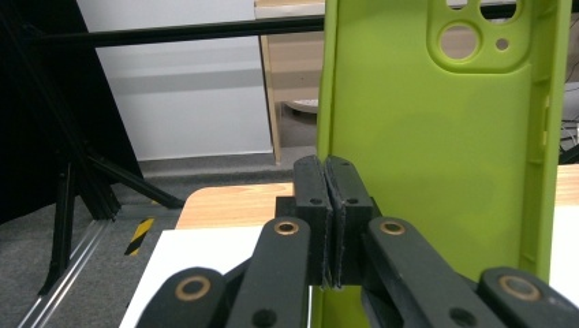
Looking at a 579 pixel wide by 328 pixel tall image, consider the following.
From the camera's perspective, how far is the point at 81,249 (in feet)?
3.838

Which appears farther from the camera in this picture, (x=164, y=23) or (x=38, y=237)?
(x=38, y=237)

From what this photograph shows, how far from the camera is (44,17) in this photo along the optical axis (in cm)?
91.5

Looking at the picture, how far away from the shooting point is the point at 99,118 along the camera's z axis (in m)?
1.106

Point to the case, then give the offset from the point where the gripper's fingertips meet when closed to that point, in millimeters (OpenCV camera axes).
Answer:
(436, 170), offset (68, -4, 44)

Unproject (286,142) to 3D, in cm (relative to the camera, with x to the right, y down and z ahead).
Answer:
(-2.5, -11.7, 168.5)

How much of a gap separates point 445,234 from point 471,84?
3.15 inches

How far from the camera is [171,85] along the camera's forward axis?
1275 mm

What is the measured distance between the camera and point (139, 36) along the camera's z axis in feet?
2.925

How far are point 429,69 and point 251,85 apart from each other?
118.9cm

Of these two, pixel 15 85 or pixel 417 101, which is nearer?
pixel 417 101

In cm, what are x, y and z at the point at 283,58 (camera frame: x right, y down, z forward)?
(-3.0, -44.4, 124.9)

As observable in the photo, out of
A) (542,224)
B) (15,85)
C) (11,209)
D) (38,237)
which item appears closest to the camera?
(542,224)

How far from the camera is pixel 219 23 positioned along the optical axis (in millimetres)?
882

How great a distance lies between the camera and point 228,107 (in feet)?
4.384

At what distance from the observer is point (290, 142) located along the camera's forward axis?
1.682 metres

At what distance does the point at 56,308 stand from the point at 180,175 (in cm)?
70.3

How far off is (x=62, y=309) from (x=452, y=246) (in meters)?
1.255
